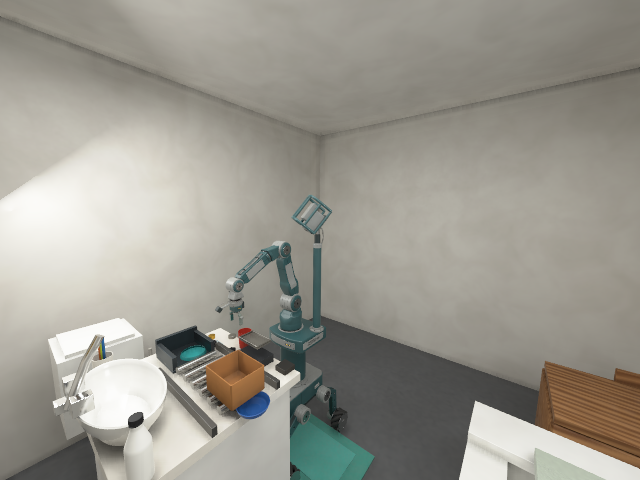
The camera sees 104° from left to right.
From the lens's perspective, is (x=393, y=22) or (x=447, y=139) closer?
(x=393, y=22)

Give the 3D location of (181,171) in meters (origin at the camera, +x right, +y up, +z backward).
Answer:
(-1.159, 0.573, -2.088)

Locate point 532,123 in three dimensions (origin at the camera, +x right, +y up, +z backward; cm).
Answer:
(178.5, 97.9, -209.5)

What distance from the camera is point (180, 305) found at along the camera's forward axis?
2.18m

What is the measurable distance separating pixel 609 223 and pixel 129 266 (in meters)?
3.62

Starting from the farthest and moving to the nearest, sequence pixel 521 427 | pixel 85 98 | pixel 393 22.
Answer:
1. pixel 85 98
2. pixel 393 22
3. pixel 521 427

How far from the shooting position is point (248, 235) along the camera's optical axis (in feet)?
8.76

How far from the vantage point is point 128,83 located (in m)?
1.76

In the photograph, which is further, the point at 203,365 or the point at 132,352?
the point at 132,352

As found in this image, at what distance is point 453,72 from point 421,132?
83.3 cm

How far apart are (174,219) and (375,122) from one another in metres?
2.35

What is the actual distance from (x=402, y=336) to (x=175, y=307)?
8.049ft

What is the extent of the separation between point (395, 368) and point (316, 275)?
1.67m

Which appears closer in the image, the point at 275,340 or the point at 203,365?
the point at 203,365

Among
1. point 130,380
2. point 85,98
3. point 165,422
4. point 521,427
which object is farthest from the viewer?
point 85,98

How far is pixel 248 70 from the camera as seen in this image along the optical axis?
71.62 inches

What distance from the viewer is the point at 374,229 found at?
3081 millimetres

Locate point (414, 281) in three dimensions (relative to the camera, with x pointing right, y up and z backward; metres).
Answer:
(1.074, -0.472, -2.836)

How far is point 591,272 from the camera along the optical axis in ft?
6.45

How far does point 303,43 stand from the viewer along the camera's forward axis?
4.965 feet

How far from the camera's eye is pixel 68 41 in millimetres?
1517

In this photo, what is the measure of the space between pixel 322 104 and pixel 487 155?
1.62 m

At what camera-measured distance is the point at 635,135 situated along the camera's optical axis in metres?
1.77
